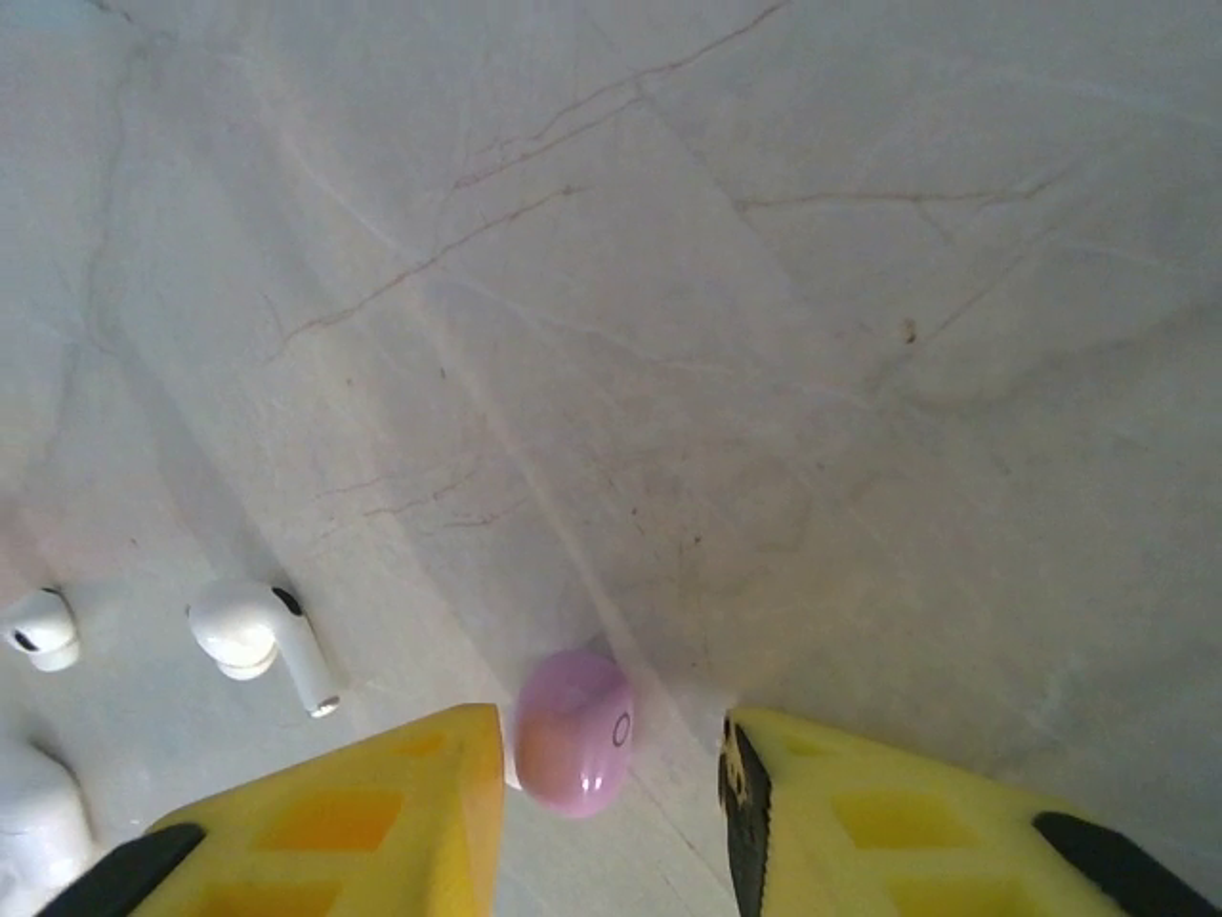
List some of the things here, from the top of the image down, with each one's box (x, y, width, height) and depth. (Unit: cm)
- white earbud: [187, 581, 153, 137], 13.8 cm
- white earbud: [0, 588, 80, 84], 20.6 cm
- pink earbud: [514, 651, 120, 167], 9.4 cm
- white earbud: [0, 743, 94, 145], 24.1 cm

